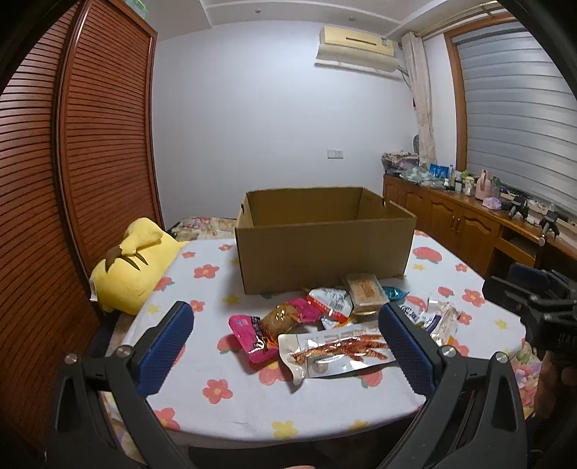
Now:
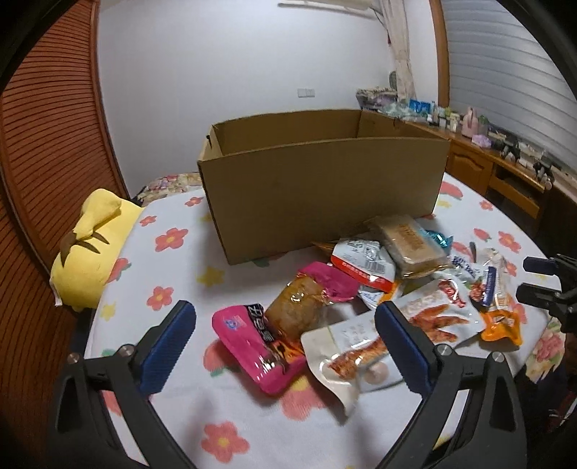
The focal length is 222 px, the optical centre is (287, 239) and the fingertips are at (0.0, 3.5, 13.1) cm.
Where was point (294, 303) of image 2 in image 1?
[278, 317]
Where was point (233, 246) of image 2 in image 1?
[250, 283]
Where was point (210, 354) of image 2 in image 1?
[222, 342]
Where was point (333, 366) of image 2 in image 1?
[293, 355]
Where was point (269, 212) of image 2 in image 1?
[275, 265]
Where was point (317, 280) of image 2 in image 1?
[296, 308]
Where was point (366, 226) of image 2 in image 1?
[341, 280]
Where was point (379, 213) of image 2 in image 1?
[351, 272]
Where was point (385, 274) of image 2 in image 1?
[342, 311]
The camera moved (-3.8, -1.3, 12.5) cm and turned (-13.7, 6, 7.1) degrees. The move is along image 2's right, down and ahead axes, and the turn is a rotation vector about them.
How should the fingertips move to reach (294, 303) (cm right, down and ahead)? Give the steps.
In image 1: (278, 317)
Lens distortion: too large to triangulate
Depth by eye ≈ 16.1 cm
Right of the camera ≈ 0.6 cm
Down from the camera ≈ 4.8 cm
Offset = (right, down, depth) - fingertips = (0.6, 4.8, 16.1) - (0.0, 3.5, 13.1) = (0.6, 1.3, 3.0) cm
Between the fingers? no
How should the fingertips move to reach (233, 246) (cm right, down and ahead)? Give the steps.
In image 1: (250, 283)
Lens distortion: small
Without the rotation = (250, 283) rotated by (13.7, -6, -7.1) degrees = (229, 235)
Disparity in y = 235 - 246 = -11 px
Pixels from centre = 235 - 239 = -4 px
Depth = (focal length * move down - pixels from centre * move ahead) / disparity = (222 * (-1.3) - (-4) * 12.5) / (-11) = (-288.6 - (-50)) / (-11) = -238.6 / (-11) = 21.7 cm
Right of the camera = (x - centre x) * depth / focal length = (233 - 287) * 21.7 / 222 = -5.3 cm
Down from the camera = (y - centre y) * depth / focal length = (246 - 239) * 21.7 / 222 = 0.7 cm
Offset = (right, down, depth) - fingertips = (-5.3, 0.7, 21.7) - (0.0, 3.5, 13.1) = (-5.3, -2.8, 8.6) cm
Between the fingers? no
